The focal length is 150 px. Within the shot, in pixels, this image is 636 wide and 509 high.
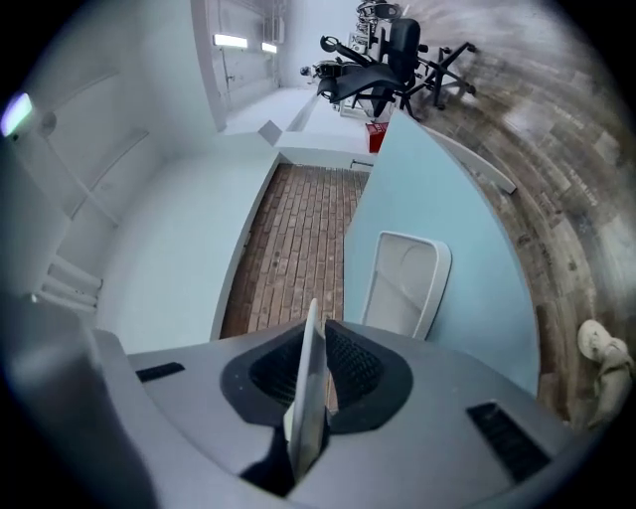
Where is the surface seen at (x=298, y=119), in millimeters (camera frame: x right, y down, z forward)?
(-342, -2138, 1976)

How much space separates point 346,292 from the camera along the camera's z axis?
823 mm

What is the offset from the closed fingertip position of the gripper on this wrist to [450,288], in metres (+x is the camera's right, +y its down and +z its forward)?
(0.203, 0.004, 0.073)

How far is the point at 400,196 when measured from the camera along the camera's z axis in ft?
1.146

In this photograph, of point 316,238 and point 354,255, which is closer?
point 354,255

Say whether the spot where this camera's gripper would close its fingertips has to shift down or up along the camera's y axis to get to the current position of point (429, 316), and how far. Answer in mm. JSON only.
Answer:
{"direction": "down", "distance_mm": 53}

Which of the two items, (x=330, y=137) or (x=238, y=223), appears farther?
(x=330, y=137)

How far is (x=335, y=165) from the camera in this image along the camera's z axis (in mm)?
1460

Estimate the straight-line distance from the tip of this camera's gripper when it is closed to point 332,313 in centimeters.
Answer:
79.5

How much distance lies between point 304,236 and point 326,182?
0.653 meters

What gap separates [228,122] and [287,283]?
7.201 feet

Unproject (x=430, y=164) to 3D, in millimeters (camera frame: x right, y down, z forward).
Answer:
(218, -170, 231)

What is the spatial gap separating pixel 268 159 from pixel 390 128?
124.9cm

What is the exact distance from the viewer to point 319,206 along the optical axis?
1.212 meters

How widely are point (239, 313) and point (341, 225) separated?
92.1 cm

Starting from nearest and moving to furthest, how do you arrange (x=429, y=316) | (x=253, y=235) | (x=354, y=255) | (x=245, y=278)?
(x=429, y=316)
(x=354, y=255)
(x=245, y=278)
(x=253, y=235)

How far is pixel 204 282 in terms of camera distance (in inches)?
28.42

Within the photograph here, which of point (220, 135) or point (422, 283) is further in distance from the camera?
point (220, 135)

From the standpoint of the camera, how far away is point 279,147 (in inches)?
52.09

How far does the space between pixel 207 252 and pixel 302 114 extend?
285.6 cm

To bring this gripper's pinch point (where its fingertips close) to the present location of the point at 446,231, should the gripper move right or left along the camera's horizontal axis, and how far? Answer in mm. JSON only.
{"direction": "right", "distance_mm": 212}

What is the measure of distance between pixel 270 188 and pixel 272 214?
328 millimetres

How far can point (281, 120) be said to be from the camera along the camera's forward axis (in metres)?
1.767

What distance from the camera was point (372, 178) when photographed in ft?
1.898

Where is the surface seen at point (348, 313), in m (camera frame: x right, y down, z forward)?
(0.148, 0.323, 0.731)

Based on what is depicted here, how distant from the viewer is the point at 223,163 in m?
1.250

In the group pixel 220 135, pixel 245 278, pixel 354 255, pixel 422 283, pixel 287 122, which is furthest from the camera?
pixel 287 122
